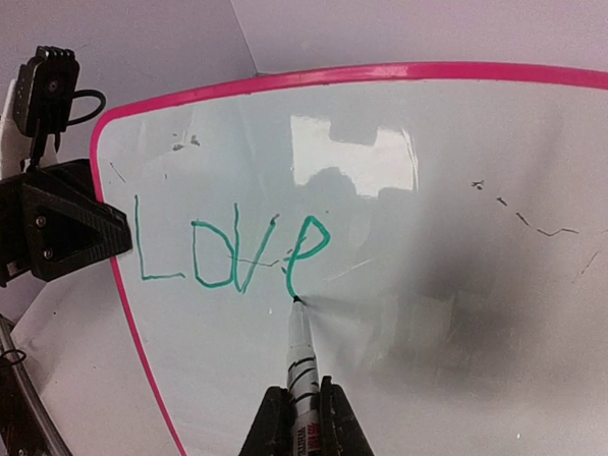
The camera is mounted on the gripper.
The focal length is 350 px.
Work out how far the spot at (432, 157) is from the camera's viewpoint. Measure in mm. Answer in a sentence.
The camera is separated from the spot at (432, 157) by 107 millimeters.

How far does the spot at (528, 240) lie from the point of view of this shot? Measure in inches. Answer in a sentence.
Relative to the camera, the spot at (528, 240) sits at a depth of 4.0 inches.

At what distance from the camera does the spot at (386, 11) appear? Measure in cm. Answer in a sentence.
From the lens, the spot at (386, 11) is about 48.4 centimeters away.

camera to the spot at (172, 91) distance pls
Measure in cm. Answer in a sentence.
The spot at (172, 91) has a depth from the camera of 62.4 centimeters.

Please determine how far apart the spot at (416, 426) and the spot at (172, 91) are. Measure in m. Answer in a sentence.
The spot at (416, 426) and the spot at (172, 91) are 0.679 meters apart.

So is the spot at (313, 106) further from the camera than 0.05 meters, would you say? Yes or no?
Yes.

